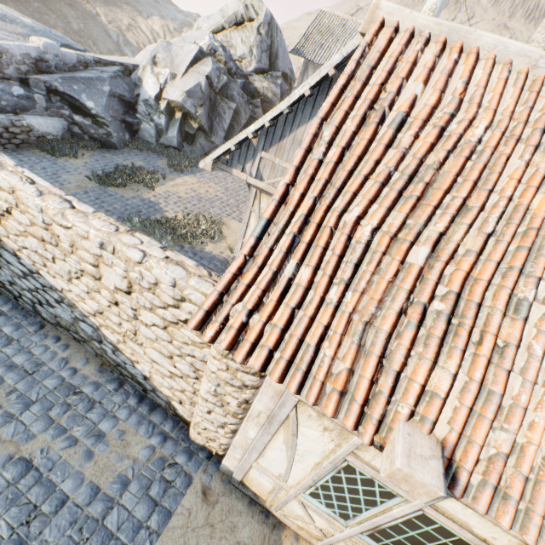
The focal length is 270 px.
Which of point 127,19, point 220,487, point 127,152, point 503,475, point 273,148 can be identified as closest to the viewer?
point 503,475

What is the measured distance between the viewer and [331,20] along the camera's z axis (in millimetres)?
18906

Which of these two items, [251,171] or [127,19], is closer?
[251,171]

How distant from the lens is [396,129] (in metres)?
2.91

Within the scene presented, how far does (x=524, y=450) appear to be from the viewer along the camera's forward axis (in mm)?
2199

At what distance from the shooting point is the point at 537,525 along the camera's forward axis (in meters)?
2.07

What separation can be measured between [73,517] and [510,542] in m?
4.80

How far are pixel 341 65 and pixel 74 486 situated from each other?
7.26 m

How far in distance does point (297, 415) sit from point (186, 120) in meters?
15.3

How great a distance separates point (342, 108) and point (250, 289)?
2258 millimetres

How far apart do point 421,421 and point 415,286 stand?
1.18 metres

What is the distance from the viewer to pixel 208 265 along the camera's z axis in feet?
26.6

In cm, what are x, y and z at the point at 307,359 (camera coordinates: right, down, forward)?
(32, 79, 247)

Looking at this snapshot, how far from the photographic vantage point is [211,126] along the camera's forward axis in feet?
47.2

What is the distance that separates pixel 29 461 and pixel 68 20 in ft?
176

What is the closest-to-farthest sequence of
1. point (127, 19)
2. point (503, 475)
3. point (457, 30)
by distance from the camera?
point (503, 475) < point (457, 30) < point (127, 19)

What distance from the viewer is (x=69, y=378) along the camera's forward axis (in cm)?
471

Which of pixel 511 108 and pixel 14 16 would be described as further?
pixel 14 16

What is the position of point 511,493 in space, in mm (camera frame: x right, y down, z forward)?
(1876, 1736, 2141)

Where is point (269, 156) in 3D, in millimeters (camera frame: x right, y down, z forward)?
(-60, -2323, 5445)

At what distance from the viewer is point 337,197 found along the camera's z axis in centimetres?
286

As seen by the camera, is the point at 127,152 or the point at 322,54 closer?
the point at 127,152

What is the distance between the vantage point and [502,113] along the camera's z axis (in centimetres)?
287
